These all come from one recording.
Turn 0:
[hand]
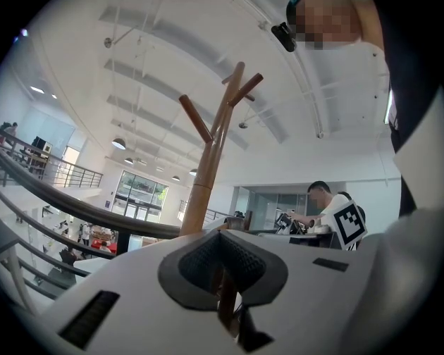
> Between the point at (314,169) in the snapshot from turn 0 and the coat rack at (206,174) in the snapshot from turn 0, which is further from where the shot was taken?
point at (314,169) in the snapshot from turn 0
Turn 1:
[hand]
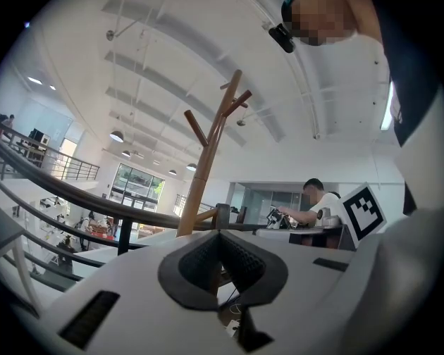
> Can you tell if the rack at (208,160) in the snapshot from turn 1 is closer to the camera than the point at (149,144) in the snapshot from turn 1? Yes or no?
yes
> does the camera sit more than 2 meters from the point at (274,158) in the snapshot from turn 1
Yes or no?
yes
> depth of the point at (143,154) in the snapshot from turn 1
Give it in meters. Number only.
5.22
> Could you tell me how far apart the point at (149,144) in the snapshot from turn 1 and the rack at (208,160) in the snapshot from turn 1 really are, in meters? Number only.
6.11
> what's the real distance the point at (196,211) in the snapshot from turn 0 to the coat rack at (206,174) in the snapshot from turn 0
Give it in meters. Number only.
0.06
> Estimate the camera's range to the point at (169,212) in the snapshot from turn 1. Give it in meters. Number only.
5.85
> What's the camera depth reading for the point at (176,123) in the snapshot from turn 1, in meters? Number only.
3.70
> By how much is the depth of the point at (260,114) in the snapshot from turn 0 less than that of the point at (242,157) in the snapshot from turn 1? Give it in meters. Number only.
1.73
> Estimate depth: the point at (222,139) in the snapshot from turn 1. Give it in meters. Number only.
4.01
